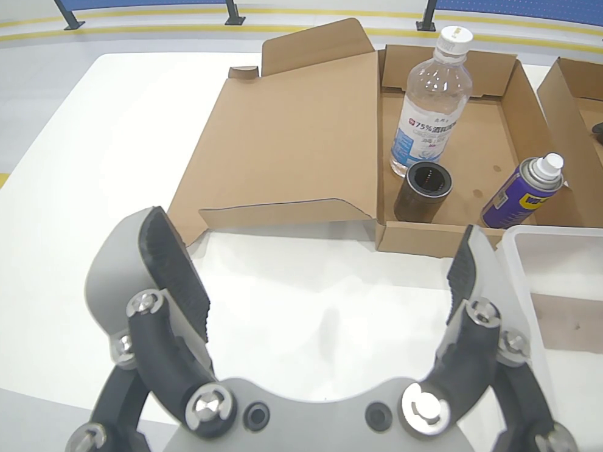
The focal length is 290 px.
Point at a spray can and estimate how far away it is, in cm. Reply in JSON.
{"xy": [535, 179], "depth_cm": 28.0}
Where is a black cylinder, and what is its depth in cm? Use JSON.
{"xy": [427, 185], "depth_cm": 33.4}
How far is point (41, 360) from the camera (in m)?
0.294
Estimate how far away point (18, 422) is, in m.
0.262
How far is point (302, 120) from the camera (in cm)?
41.2
